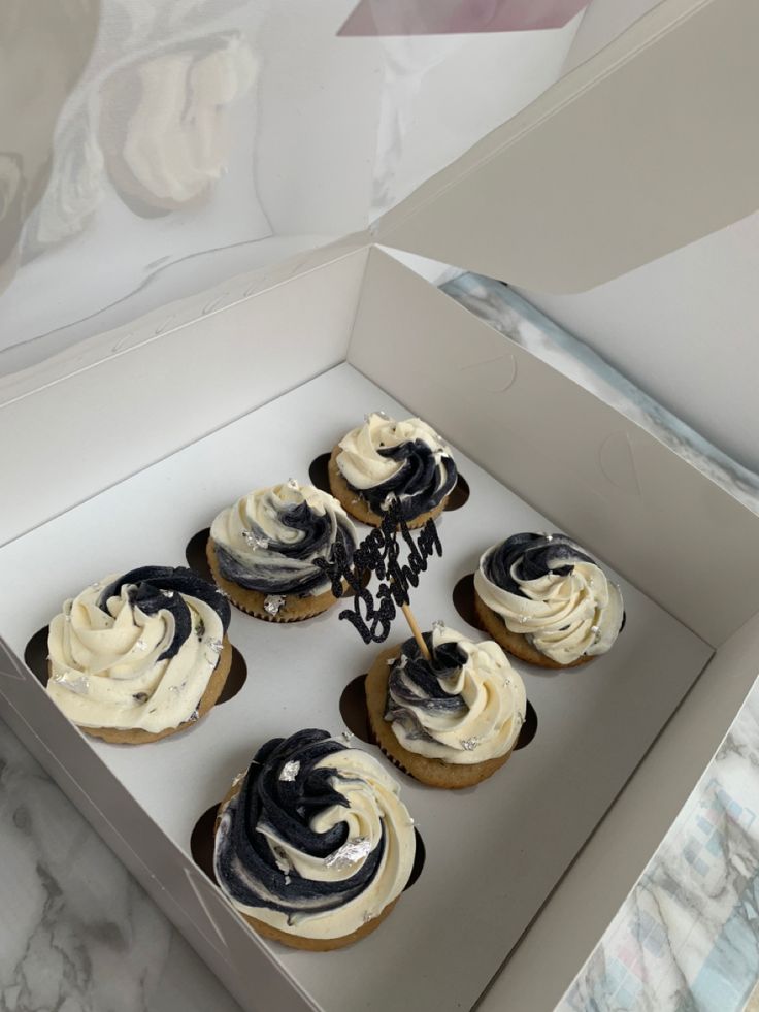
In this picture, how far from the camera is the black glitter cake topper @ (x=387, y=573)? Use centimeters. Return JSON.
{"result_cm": 49.9}
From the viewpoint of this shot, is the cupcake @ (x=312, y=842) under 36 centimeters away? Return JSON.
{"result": false}
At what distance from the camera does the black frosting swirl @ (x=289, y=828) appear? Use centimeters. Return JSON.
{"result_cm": 46.4}
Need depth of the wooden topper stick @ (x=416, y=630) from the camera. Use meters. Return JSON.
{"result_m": 0.507}
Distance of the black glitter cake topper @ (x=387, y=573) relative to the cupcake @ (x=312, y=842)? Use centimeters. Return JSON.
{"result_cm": 9.8}
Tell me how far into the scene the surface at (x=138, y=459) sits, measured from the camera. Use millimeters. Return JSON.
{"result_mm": 571}
